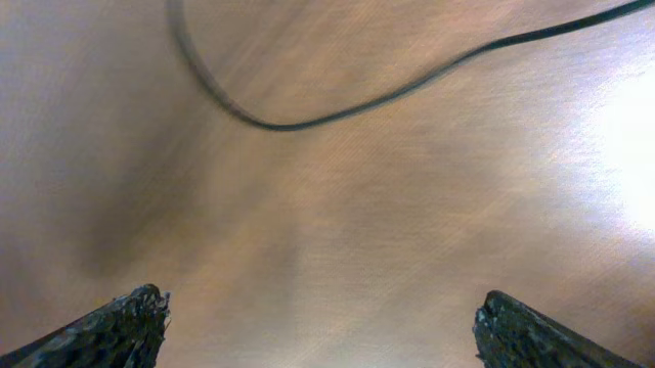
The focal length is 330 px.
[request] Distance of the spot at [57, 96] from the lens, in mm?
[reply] 332 millimetres, roughly.
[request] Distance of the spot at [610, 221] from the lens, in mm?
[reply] 192 millimetres, roughly.
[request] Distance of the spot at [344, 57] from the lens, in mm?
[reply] 234 millimetres, roughly.
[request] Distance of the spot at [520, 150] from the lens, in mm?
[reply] 204 millimetres, roughly.
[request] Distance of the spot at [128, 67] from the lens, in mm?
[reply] 299 millimetres, roughly.
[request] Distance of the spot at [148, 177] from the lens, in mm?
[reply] 300 millimetres, roughly.
